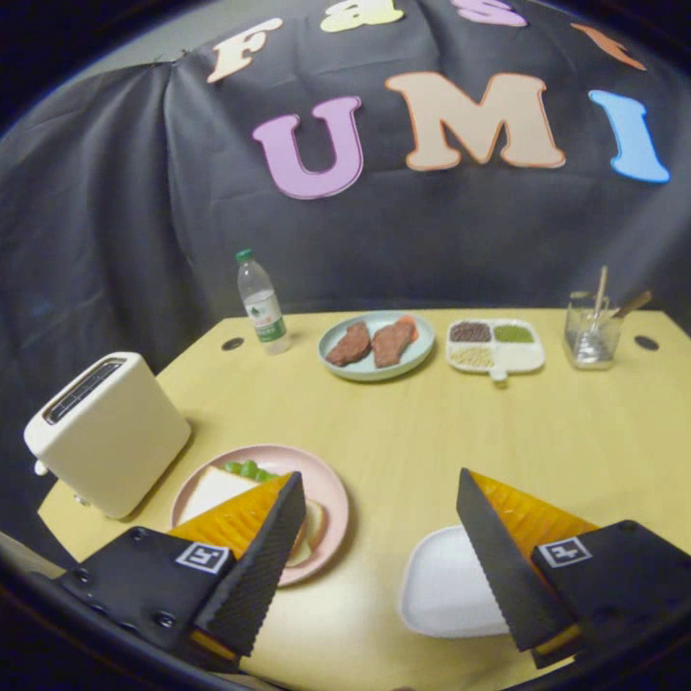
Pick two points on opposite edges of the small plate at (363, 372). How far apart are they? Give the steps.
Real size ≈ 20.7 cm
Opposite edges: (318, 345), (432, 345)
Size in pixels = 432 - 318 = 114 px
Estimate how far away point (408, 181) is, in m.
0.549
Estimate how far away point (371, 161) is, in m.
0.535
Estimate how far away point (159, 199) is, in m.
0.623
